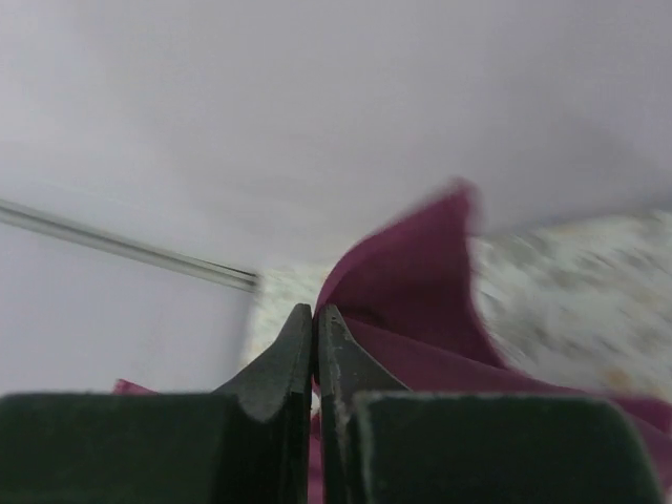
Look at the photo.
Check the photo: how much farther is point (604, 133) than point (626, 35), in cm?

7.8 centimeters.

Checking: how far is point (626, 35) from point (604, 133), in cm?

9.0 centimeters.

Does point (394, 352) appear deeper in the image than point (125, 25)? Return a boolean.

False

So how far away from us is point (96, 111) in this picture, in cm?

38.7 centimeters.

